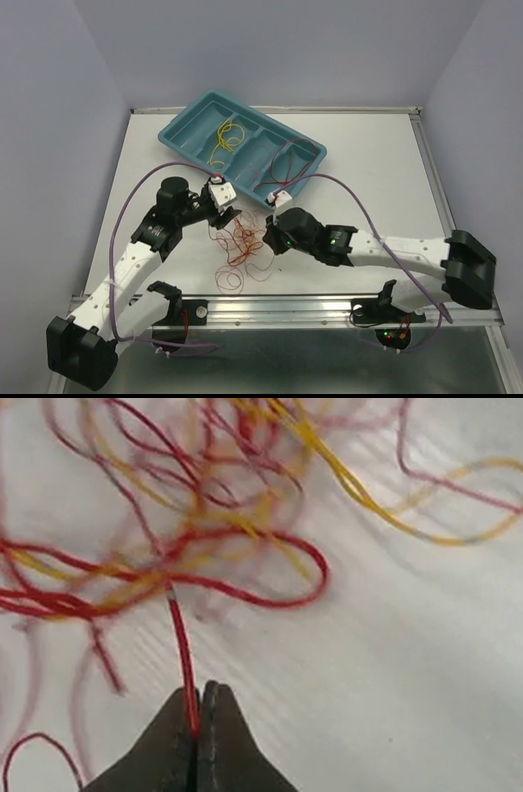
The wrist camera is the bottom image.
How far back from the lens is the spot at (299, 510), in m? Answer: 0.248m
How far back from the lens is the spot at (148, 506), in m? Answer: 0.259m
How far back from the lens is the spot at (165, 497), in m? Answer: 0.257m
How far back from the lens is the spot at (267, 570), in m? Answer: 0.249m
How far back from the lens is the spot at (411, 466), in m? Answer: 0.240m
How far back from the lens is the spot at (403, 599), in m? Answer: 0.240m
